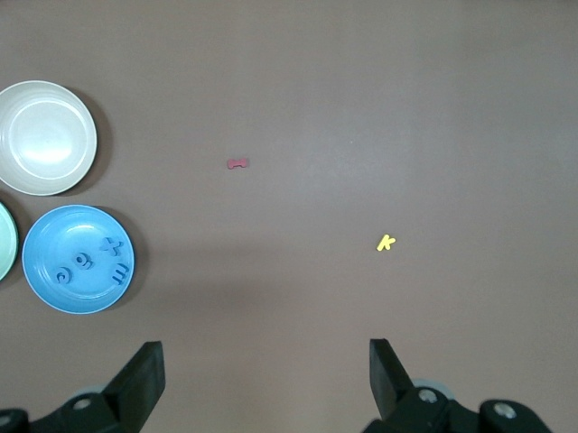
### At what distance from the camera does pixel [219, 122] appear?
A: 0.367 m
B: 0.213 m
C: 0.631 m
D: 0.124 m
C

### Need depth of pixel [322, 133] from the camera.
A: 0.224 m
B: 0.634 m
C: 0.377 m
B

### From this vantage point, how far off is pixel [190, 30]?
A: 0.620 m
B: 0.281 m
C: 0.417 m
A

